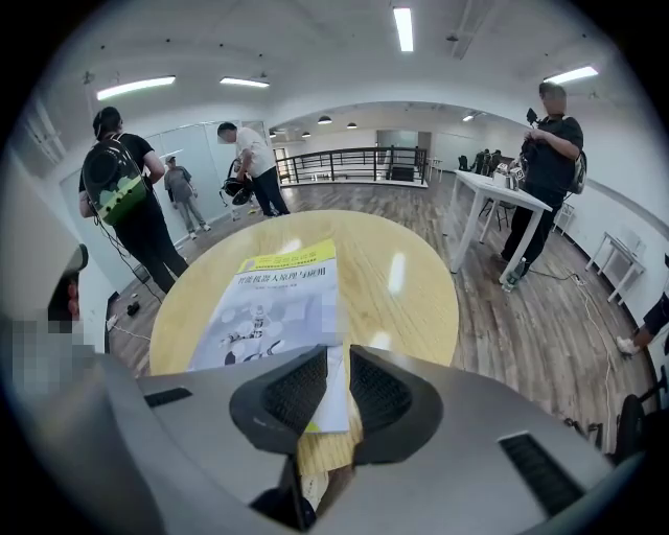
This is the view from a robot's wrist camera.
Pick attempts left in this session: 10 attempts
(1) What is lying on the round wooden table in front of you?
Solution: A book with a yellow band across the top of its cover is lying on the round table.
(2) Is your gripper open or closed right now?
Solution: Almost closed, with a narrow gap
(3) Estimate how far the book @ <276, 297> lies from point <350, 315> in the physical scene. Use centimetres.
Solution: 10.5 cm
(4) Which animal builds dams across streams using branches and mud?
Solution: Beavers build dams across streams using branches and mud.
(5) How far does the camera sit from the book @ <276, 297> in centimetres?
Solution: 21.1 cm
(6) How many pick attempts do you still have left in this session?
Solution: I have 10 attempts left in this session.
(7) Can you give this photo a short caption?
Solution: Gripper facing a tabletop in a busy room
